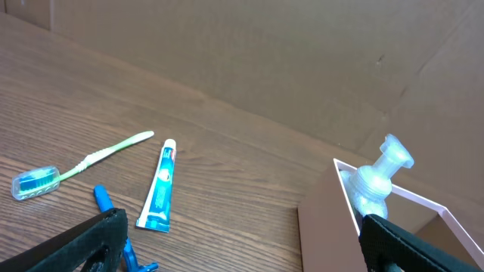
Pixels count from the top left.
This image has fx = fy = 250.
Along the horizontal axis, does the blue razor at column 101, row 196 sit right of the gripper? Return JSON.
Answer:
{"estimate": false}
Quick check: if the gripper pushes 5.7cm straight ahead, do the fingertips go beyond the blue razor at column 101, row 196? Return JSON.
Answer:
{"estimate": false}
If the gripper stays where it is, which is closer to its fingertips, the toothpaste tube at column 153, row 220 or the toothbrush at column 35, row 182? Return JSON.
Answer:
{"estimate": "toothpaste tube"}
